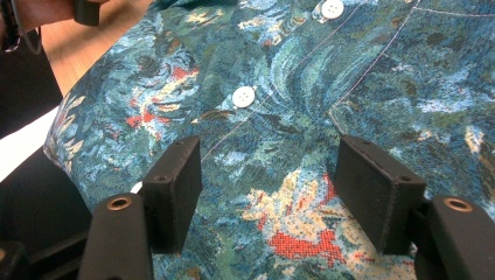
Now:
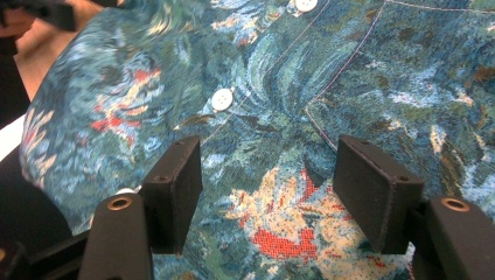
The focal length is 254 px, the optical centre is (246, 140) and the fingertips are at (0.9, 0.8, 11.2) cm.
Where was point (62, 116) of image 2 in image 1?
[94, 102]
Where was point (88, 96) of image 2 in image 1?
[125, 89]
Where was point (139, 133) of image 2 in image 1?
[167, 130]
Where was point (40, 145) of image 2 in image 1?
[69, 128]
